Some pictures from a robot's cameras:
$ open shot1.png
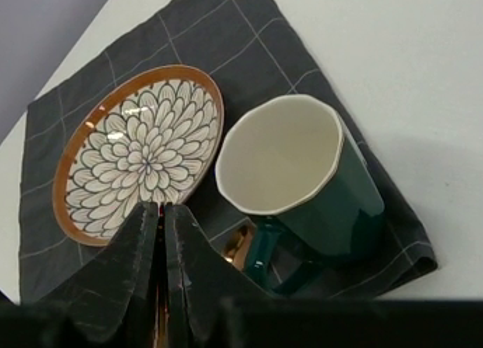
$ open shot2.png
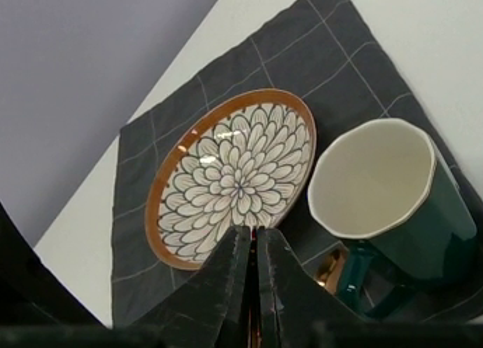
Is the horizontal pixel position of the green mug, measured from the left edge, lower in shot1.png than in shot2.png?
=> Yes
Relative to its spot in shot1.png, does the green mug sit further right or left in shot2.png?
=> Right
